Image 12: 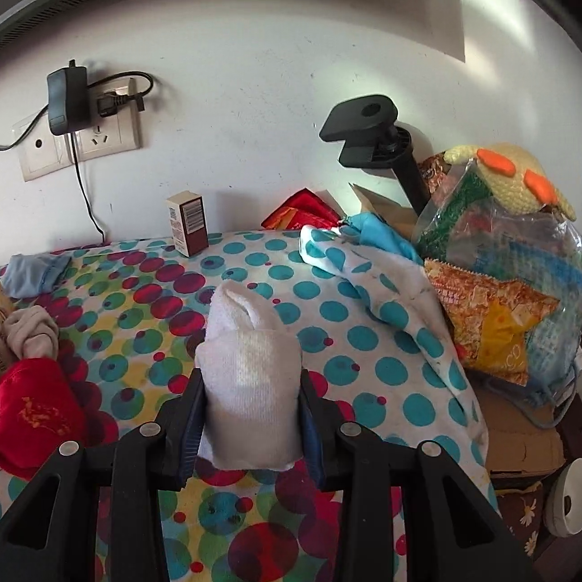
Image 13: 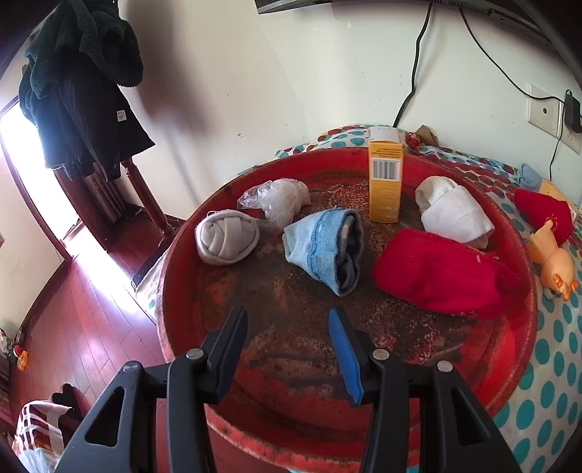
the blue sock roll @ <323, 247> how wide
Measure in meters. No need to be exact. 0.06
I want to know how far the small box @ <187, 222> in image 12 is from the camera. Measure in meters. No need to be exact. 0.26
